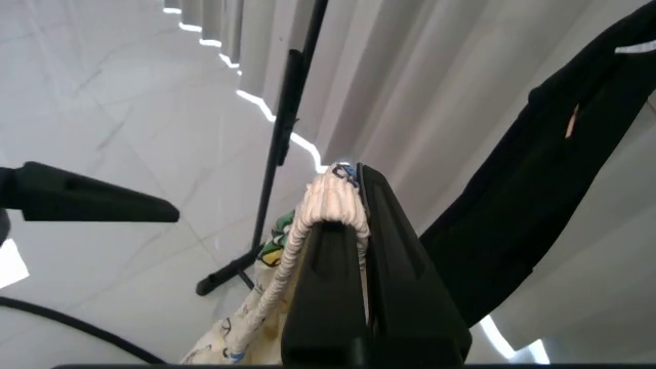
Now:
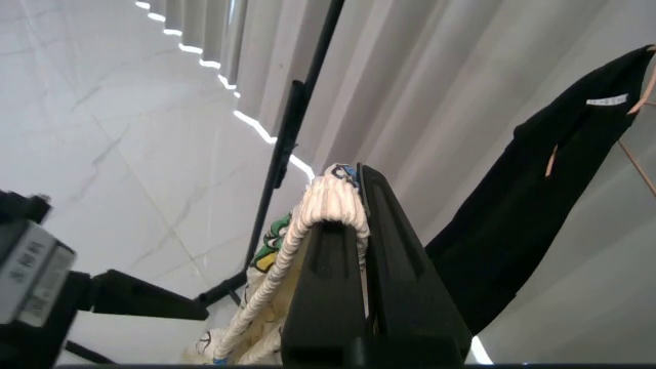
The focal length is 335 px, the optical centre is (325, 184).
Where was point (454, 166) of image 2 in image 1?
[465, 137]
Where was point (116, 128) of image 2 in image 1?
[119, 112]
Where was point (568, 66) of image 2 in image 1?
[589, 21]
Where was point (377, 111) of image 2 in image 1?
[383, 82]
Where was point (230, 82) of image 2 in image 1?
[232, 61]
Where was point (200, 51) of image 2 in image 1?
[199, 29]
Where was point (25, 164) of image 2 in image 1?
[31, 150]
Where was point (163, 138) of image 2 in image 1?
[167, 120]
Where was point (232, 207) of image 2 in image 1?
[238, 187]
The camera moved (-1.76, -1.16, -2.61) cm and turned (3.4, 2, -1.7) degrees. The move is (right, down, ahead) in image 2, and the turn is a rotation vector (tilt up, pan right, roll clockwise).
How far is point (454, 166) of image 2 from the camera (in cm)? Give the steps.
In image 1: (465, 137)
Lens distortion: small
Without the rotation = (465, 137) rotated by (-3.4, -2, 1.7) degrees = (452, 162)
Shift in y = 162 − 166 = -4 px, too small to triangulate
Depth by eye ≈ 99.1 cm
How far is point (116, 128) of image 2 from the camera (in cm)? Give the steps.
In image 1: (119, 112)
Lens distortion: small
Without the rotation = (119, 112) rotated by (-3.4, -2, 1.7) degrees = (107, 125)
Shift in x = 107 − 116 = -9 px, too small to triangulate
Depth by eye ≈ 133.9 cm
